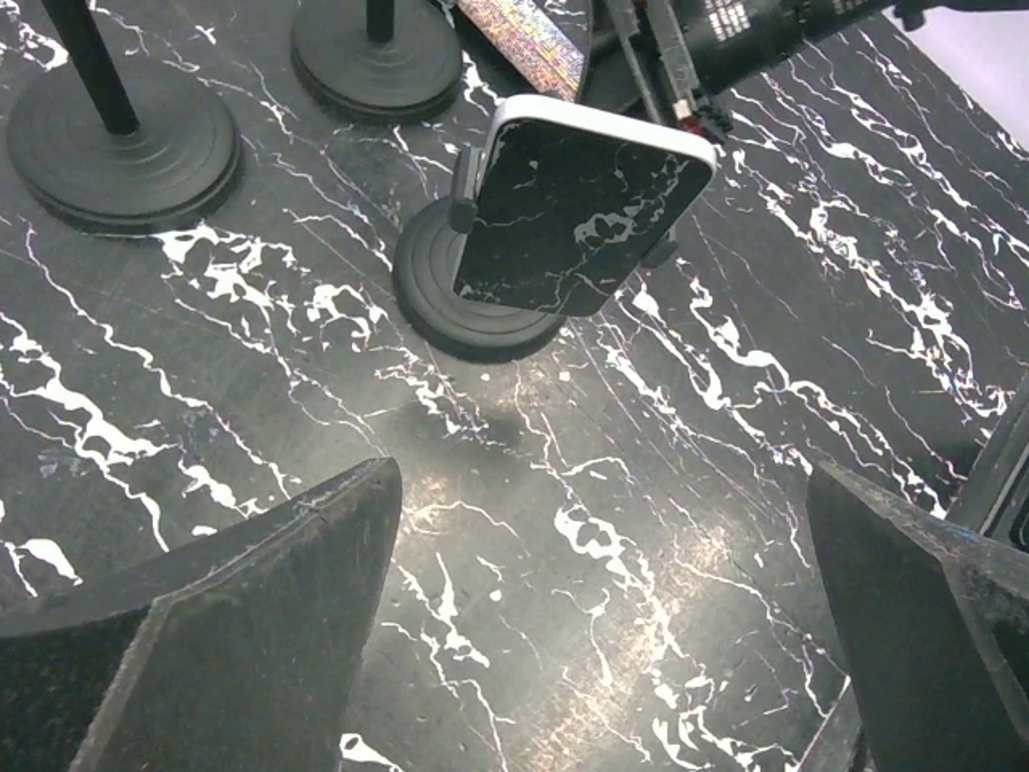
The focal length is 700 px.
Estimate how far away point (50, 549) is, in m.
0.325
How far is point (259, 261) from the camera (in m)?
0.400
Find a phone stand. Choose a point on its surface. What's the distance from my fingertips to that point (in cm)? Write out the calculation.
Where the fingertips would meet: pixel (602, 475), depth ≈ 14.9 cm
Phone stand: pixel (131, 169), depth ≈ 37.3 cm
Ahead = object depth - fingertip depth = 37.3 - 14.9 = 22.4 cm
Right of the fingertips ≈ -25.9 cm
Down from the fingertips ≈ -13.9 cm
Straight-line distance = √(ahead² + right² + down²) = √(22.4² + (-25.9)² + (-13.9)²) = 37.0 cm
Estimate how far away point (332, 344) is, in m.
0.397
